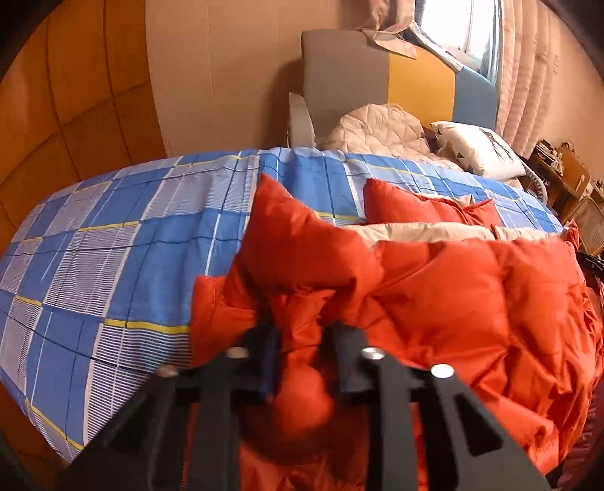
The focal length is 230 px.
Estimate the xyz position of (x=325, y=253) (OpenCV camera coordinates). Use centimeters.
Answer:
(1.2, 0.1, 10.6)

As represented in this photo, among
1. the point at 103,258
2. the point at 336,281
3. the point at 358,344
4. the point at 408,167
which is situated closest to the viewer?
the point at 358,344

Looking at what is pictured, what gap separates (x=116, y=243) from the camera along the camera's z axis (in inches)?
10.37

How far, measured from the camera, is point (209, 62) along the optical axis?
918mm

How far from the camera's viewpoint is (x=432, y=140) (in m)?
0.788

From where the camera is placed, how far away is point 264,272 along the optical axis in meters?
0.117

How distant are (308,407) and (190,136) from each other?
1.657m

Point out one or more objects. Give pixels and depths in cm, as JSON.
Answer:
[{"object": "puffy orange-red quilted jacket", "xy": [446, 287], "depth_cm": 11.3}, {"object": "blue checked bedspread", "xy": [113, 242], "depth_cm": 26.5}]

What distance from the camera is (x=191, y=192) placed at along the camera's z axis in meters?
0.326

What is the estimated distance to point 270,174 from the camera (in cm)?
36.4

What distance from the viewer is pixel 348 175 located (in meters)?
0.377

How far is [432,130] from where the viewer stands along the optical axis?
76.6 cm

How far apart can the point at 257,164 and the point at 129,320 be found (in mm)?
314

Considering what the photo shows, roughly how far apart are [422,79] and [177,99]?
54.73 inches

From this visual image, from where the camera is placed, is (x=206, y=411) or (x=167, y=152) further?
(x=167, y=152)

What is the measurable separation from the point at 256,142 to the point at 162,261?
1.330 meters

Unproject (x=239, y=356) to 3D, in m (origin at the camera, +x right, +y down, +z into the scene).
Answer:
(-0.021, 0.037, 0.074)

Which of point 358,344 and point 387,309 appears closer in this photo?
point 358,344
